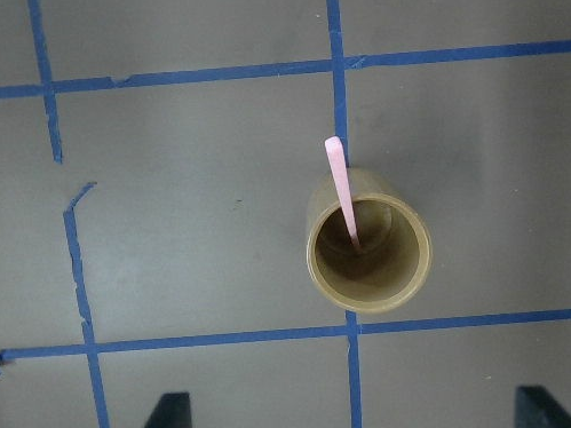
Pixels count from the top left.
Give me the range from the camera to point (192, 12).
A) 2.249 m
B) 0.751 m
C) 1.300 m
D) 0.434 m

D

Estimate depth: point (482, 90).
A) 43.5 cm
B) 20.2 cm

A

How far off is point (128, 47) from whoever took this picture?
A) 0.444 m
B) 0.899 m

A

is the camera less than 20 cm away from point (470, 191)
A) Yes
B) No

B

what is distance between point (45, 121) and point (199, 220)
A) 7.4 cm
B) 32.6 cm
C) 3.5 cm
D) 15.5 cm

D

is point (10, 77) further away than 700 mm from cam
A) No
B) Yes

A

